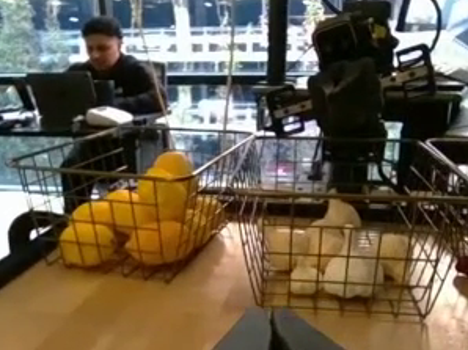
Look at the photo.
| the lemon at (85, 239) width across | 2.5 inches |
